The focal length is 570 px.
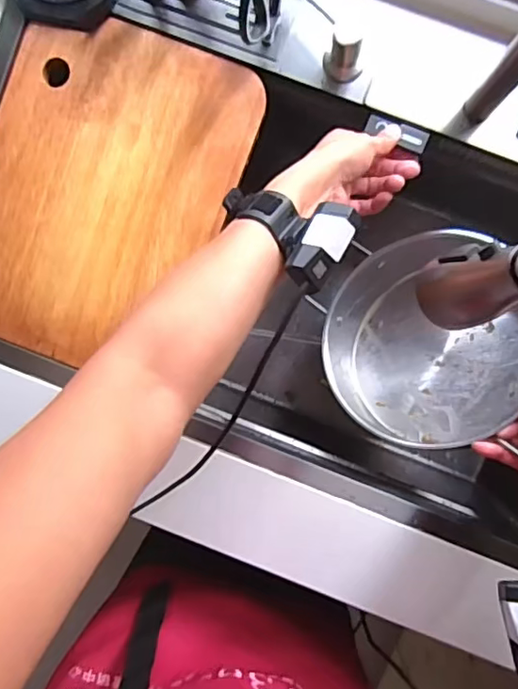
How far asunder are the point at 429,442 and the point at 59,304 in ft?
1.436

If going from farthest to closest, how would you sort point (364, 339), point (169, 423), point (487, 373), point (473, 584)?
point (364, 339)
point (487, 373)
point (473, 584)
point (169, 423)

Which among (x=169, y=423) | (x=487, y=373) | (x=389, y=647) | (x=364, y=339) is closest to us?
(x=169, y=423)

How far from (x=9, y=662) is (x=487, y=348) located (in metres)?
0.573

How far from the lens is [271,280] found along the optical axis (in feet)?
1.445

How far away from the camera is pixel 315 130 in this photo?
1.929 ft

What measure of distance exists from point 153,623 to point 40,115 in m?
0.533

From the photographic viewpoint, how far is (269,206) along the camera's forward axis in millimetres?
446

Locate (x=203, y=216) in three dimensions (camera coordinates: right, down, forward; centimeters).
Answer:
(-5.7, -13.2, 58.6)

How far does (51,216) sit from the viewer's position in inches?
23.27

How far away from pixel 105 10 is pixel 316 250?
0.365 meters

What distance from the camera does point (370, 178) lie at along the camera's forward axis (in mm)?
584

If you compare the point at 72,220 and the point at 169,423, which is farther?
the point at 72,220

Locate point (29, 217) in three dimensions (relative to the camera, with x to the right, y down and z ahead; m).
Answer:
(-0.242, -0.133, 0.593)

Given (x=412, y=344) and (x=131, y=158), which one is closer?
(x=131, y=158)

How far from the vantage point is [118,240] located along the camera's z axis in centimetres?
58.9

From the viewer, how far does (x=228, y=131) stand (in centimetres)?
57.9

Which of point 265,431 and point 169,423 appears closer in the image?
point 169,423

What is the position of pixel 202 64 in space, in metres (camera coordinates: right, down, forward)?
(-0.057, -0.281, 0.573)

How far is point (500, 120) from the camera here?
57.6 centimetres

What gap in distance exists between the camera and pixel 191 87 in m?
0.576

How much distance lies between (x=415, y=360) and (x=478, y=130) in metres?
0.257

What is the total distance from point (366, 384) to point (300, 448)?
0.122 meters
